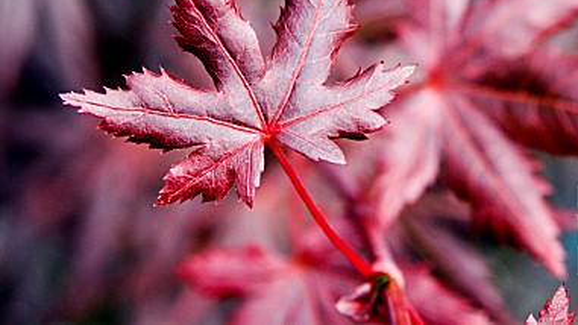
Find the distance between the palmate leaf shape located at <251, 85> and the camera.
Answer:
Approx. 192mm.
